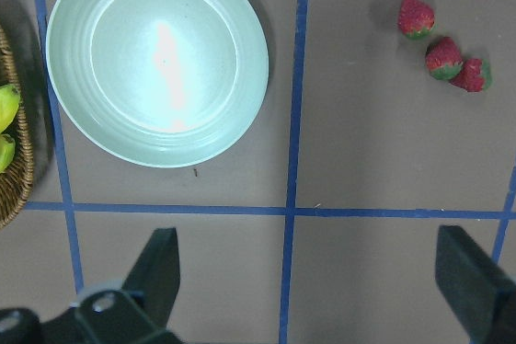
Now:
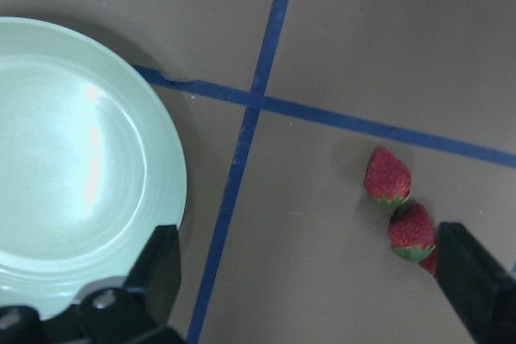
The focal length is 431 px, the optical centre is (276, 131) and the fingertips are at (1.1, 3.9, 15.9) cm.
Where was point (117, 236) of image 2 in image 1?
[225, 103]
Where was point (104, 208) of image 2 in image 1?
[212, 83]
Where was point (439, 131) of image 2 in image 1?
out of view
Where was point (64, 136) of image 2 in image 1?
[176, 34]
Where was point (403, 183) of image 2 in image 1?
[427, 16]
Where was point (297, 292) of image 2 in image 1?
[364, 126]
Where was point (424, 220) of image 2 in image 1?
[451, 44]
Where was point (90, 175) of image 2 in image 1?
[198, 60]
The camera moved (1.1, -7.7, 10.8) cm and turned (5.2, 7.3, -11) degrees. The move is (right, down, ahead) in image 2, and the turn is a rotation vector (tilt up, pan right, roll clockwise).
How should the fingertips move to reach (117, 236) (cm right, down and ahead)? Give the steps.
Match in image 1: (225, 103)
Lens distortion: small
With the camera's turn undone = (225, 103) rotated by (-5.2, -7.3, 11) degrees = (171, 127)
Shift in y = 127 − 236 = -109 px
Pixels from centre = 127 − 131 = -4 px
Depth = (focal length × move down − pixels from centre × move ahead) ÷ shift = (431 × (-7.7) − (-4) × 10.8) ÷ (-109) = (-3318.7 − (-43.2)) ÷ (-109) = -3275.5 ÷ (-109) = 30.1 cm
Right of the camera = (x − centre x) × depth ÷ focal length = (117 − 276) × 30.1 ÷ 431 = -11.1 cm
Down from the camera = (y − centre y) × depth ÷ focal length = (236 − 131) × 30.1 ÷ 431 = 7.3 cm
Offset = (right, down, depth) − fingertips = (-11.1, 7.3, 30.1) − (1.1, 3.9, 15.9) = (-12.2, 3.4, 14.2) cm
Between the fingers? no
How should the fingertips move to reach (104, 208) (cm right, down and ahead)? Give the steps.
Match in image 1: (212, 83)
Lens distortion: small
With the camera's turn undone = (212, 83) rotated by (-5.2, -7.3, 11) degrees = (162, 105)
Shift in y = 105 − 208 = -103 px
Pixels from centre = 105 − 131 = -26 px
Depth = (focal length × move down − pixels from centre × move ahead) ÷ shift = (431 × (-7.7) − (-26) × 10.8) ÷ (-103) = (-3318.7 − (-280.8)) ÷ (-103) = -3037.9 ÷ (-103) = 29.5 cm
Right of the camera = (x − centre x) × depth ÷ focal length = (104 − 276) × 29.5 ÷ 431 = -11.8 cm
Down from the camera = (y − centre y) × depth ÷ focal length = (208 − 131) × 29.5 ÷ 431 = 5.3 cm
Offset = (right, down, depth) − fingertips = (-11.8, 5.3, 29.5) − (1.1, 3.9, 15.9) = (-12.9, 1.4, 13.6) cm
Between the fingers? no
